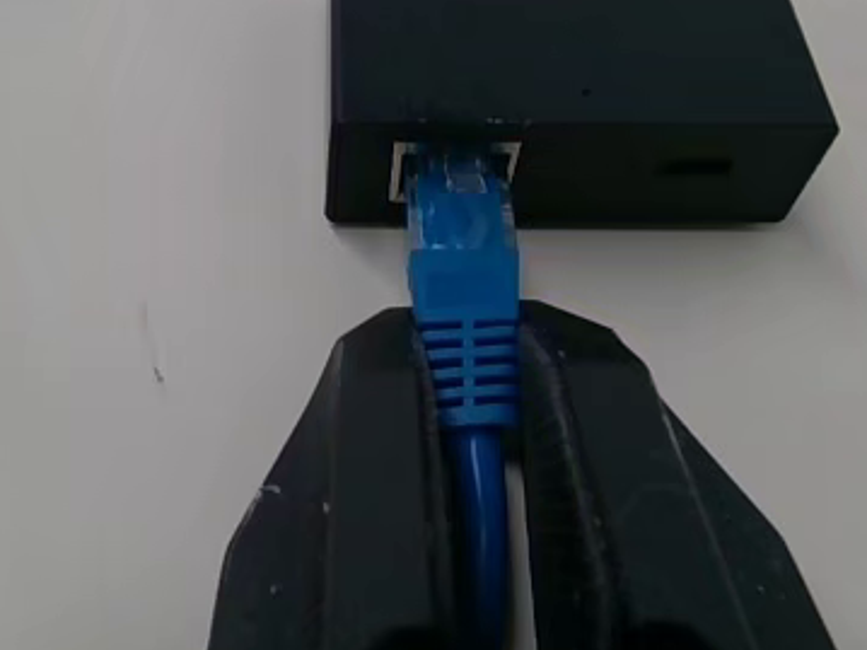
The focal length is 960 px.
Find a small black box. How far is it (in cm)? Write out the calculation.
Position in the image: (566, 42)
Opposite edges: (329, 48), (807, 48)
Size in the image = 807 - 329 = 478 px
Real size ≈ 5.4 cm
Distance from the camera = focal length * real size / size in the image = 960 * 5.4 / 478 = 10.8 cm
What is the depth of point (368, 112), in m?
0.10
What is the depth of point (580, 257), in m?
0.11
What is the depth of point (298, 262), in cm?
11.2
